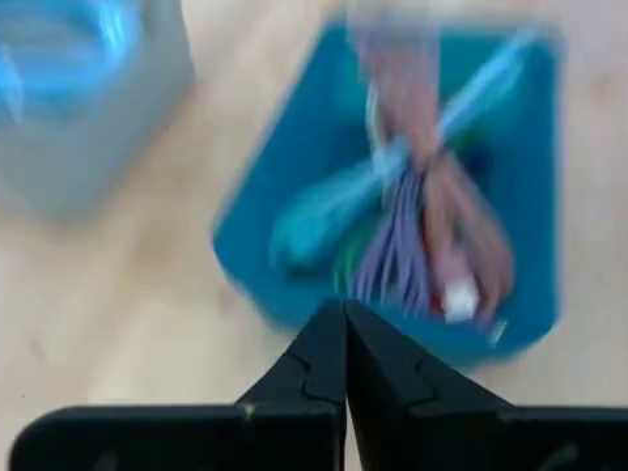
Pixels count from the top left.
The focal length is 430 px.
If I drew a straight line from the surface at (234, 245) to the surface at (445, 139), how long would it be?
About 118mm.
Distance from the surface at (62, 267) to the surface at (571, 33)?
About 400mm.
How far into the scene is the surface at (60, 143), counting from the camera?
About 227mm.
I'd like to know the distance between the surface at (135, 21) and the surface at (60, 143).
About 106mm.
